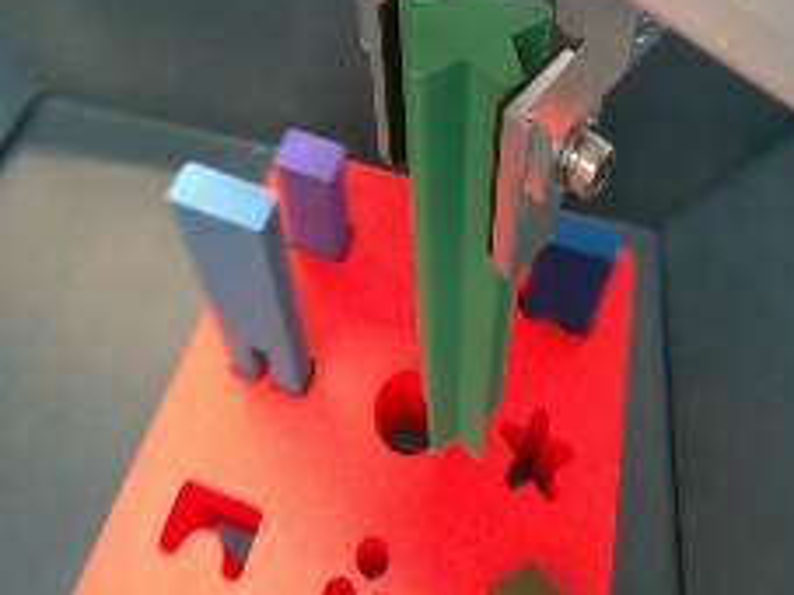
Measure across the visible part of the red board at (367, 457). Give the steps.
Actual span ≈ 22.9 cm
Opposite edges: (170, 391), (615, 540)
Span in pixels = √((615 - 170)² + (540 - 391)²) = 469 px
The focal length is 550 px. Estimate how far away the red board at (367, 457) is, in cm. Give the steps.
Distance from the camera = focal length · actual span / span in pixels = 550 · 22.9 / 469 = 26.9 cm
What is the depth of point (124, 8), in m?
0.375
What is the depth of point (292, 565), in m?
0.247
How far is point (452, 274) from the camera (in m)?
0.168
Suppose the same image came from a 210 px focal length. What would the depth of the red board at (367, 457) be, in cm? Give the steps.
Distance from the camera = focal length · actual span / span in pixels = 210 · 22.9 / 469 = 10.3 cm
